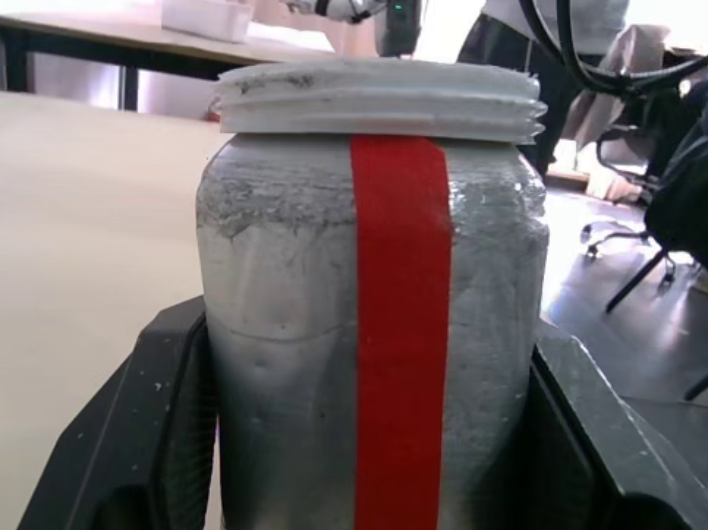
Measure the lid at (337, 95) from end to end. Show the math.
Physical span ≈ 4.0 cm
Edges: (217, 91), (542, 104)
Apparent span = √((542 - 217)² + (104 - 91)²) = 325 px
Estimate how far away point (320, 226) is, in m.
0.06
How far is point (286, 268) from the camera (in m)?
0.06
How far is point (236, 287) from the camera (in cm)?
6.9
